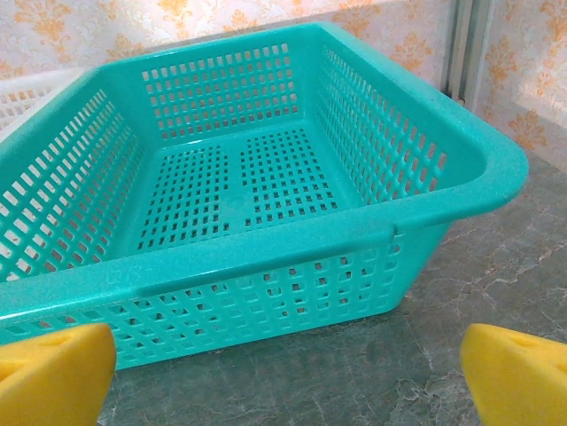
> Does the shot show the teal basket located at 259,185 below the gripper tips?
No.
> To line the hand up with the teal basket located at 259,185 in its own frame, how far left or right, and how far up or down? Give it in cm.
The sideways and vertical offset from the gripper's axis to the teal basket located at 259,185 is 2.7 cm left and 4.9 cm down.
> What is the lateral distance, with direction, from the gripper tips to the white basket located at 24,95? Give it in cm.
Taken left-right from the claw, the white basket located at 24,95 is located 29.6 cm left.
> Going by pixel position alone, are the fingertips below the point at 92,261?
Yes.
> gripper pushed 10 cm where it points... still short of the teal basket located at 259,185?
yes
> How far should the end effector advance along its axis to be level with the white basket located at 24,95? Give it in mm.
The remaining forward travel before the fingers are even with the white basket located at 24,95 is 335 mm.
